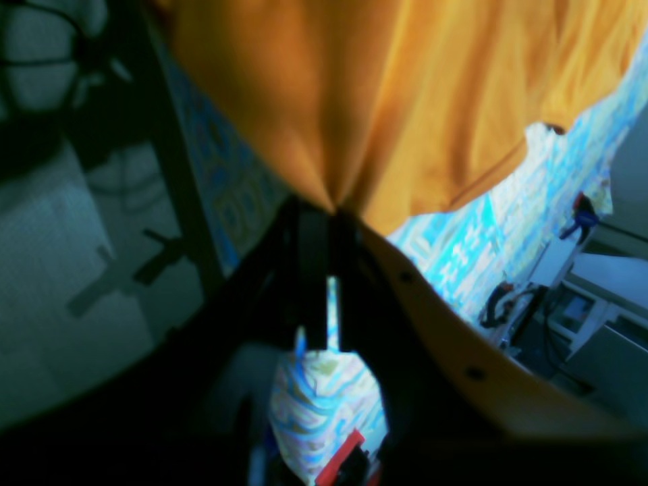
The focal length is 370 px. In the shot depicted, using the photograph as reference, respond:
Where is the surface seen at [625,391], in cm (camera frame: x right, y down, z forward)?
(87.2, 43.1, 105.8)

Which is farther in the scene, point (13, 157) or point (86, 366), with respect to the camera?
point (86, 366)

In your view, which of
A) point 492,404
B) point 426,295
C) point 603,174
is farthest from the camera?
point 603,174

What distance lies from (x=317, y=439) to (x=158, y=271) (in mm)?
835

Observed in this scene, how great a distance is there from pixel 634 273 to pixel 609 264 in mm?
206

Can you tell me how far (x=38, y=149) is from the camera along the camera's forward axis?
0.669 metres

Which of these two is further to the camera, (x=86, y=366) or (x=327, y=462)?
(x=86, y=366)

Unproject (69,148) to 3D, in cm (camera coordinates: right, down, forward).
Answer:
(-48.6, -18.0, 70.1)

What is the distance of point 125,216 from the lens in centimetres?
84.1

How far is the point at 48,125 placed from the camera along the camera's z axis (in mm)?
661

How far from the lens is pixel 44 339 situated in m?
0.840

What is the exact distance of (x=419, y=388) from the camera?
6.8cm

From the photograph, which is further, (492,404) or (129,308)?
(129,308)

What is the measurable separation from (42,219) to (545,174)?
0.858 meters

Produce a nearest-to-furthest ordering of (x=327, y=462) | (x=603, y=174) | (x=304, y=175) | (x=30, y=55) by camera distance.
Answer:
(x=304, y=175) < (x=327, y=462) < (x=30, y=55) < (x=603, y=174)

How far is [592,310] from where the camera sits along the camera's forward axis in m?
3.369

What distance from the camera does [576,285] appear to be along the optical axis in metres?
3.527

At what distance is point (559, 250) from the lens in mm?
813

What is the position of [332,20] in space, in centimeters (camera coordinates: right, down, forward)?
(0.2, -5.8, 9.6)

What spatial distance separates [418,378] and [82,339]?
3.490 feet

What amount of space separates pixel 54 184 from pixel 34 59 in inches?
8.73

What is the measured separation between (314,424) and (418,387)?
0.207 m

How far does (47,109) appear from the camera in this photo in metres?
0.650
